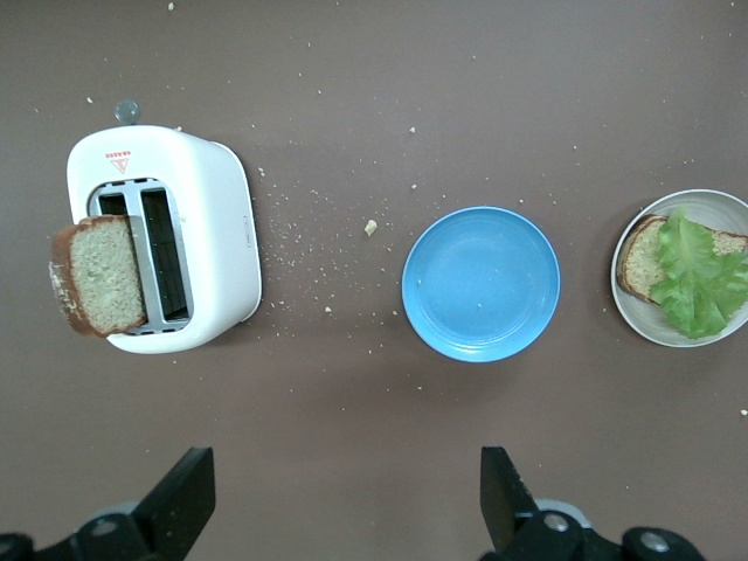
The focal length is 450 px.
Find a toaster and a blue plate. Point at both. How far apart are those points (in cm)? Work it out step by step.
Toaster: pixel (180, 186), depth ≈ 42.0 cm
Blue plate: pixel (482, 279), depth ≈ 58.0 cm
Gap in the image plane ≈ 32.9 cm
Depth gap = 58.0 - 42.0 = 16.0 cm
Straight-line distance = √(gap in the image plane² + depth gap²) = √(32.9² + 16.0²) = 36.6 cm
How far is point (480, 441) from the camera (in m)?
0.622
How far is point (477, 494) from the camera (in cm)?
63.5
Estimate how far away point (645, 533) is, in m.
0.098
